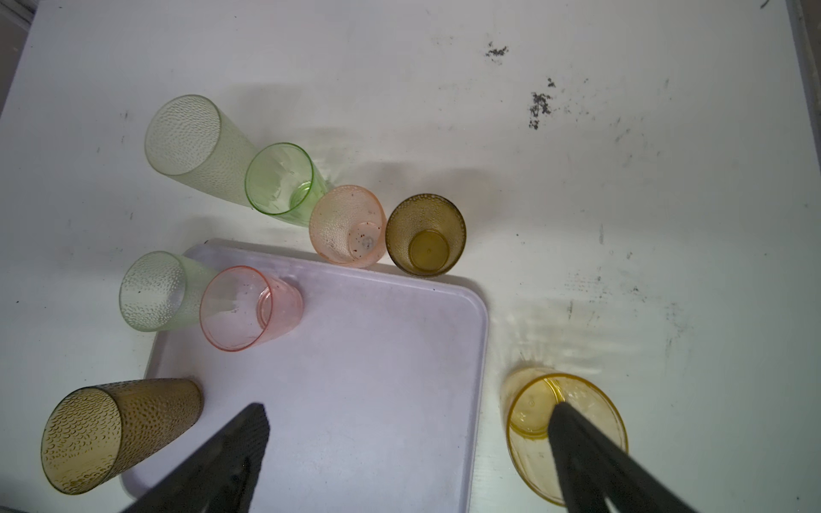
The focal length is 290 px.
Pretend the robot grabs the tray located at column 366, row 385 and brings it to the short amber-brown tumbler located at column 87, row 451. Does the gripper carry it left or right in the frame? Left.
Which vertical direction in image space increases the gripper's clearance from the short amber-brown tumbler? Up.
